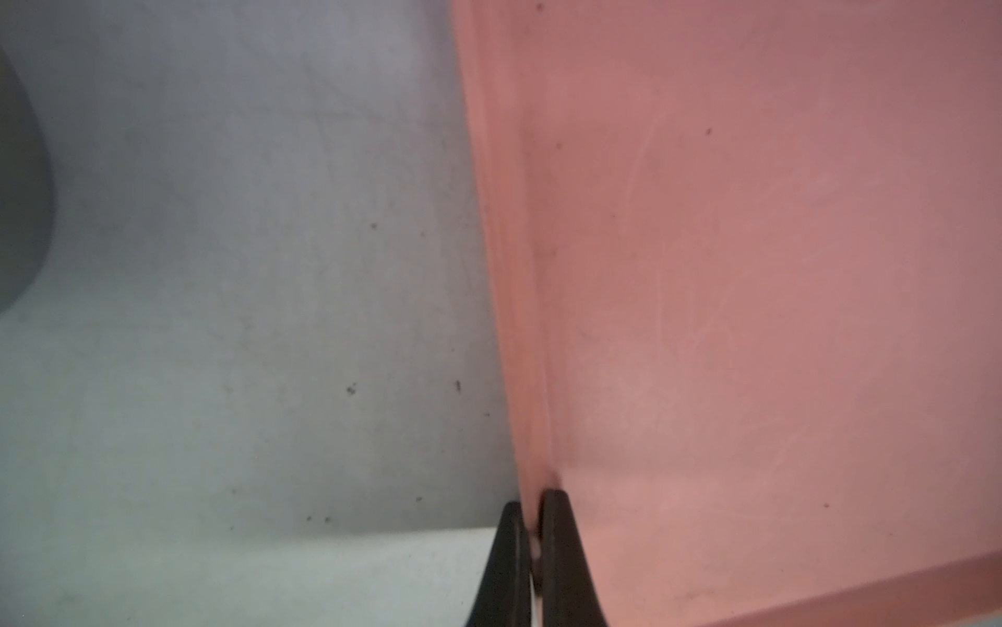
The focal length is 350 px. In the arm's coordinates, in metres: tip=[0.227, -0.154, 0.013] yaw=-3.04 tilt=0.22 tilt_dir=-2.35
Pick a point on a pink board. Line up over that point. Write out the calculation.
Pink board: at (739, 166)
Spot straight below the gripper: (509, 510)
Error right in the picture ~ 0.049 m
Error up in the picture ~ 0.081 m
Picture right, in the arm's axes = (cos(yaw), sin(yaw)) = (cos(-3.04), sin(-3.04)) = (-0.995, -0.101)
Picture up, in the arm's axes = (-sin(yaw), cos(yaw)) = (0.101, -0.995)
Move = error right * picture right + error up * picture up = 0.049 * (-0.995, -0.101) + 0.081 * (0.101, -0.995) = (-0.041, -0.086) m
Target = tip + move = (0.227, -0.154) + (-0.041, -0.086) = (0.186, -0.240) m
Distance to move = sqrt((-0.041)**2 + (-0.086)**2) = 0.095 m
Lined up before the move (within 0.02 m)? 0.095 >= 0.02, so no
